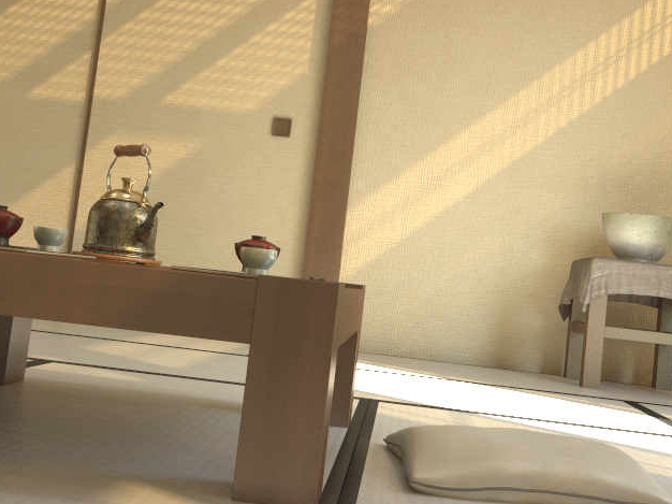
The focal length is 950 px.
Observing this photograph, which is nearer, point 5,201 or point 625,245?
point 625,245

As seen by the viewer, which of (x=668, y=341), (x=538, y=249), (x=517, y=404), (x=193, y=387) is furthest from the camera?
(x=538, y=249)

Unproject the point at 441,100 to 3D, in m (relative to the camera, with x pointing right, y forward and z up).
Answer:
(0.57, 5.07, 0.81)

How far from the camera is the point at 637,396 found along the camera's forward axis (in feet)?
13.8

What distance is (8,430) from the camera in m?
1.86

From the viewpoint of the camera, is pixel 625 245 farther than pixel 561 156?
No

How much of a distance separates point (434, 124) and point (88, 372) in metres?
2.74

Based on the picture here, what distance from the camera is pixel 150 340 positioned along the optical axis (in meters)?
4.27

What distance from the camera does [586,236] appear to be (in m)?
4.99

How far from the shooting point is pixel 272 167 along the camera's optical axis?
5.13m

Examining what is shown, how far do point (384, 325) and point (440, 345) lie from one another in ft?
1.02

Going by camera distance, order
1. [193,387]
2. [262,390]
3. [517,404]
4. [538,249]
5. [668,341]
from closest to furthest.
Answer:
[262,390], [193,387], [517,404], [668,341], [538,249]

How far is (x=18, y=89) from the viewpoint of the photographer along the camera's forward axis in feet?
17.3

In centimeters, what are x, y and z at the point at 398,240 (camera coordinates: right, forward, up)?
(33, 506, 6)

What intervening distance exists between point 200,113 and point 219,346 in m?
1.46

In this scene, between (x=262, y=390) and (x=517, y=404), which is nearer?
(x=262, y=390)

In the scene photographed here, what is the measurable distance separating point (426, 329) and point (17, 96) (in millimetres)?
2592

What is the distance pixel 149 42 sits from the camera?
17.1 ft

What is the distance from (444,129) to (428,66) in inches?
14.1

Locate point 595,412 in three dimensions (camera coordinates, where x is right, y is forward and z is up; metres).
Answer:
(0.90, 3.35, -0.56)

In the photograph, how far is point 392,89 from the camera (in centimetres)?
509

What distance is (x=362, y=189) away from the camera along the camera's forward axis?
5.09 meters

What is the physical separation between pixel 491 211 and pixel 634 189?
762 millimetres
